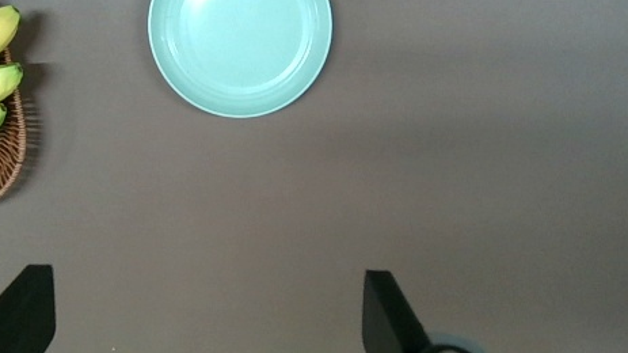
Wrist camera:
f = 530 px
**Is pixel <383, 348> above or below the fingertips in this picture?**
below

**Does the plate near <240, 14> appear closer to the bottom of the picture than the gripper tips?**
no

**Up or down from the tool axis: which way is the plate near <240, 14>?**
up

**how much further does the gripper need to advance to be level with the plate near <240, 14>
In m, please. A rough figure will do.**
0.43

